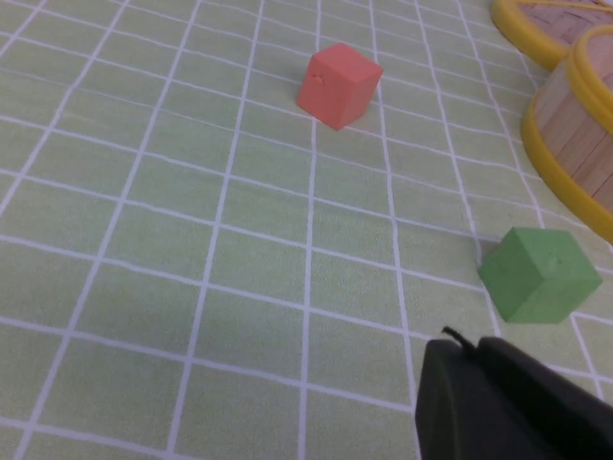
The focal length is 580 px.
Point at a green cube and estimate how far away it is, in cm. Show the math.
Pixel: (540, 274)
Endpoints: (497, 310), (576, 240)
Size in pixels = sqrt((576 - 497)^2 + (310 - 240)^2) = 106 px
Actual size: about 5.2 cm
Distance from the camera = focal length * actual size / size in pixels = 580 * 5.2 / 106 = 28.5 cm
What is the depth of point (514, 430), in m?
0.08
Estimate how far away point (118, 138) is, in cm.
31.0
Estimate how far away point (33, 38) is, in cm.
35.6
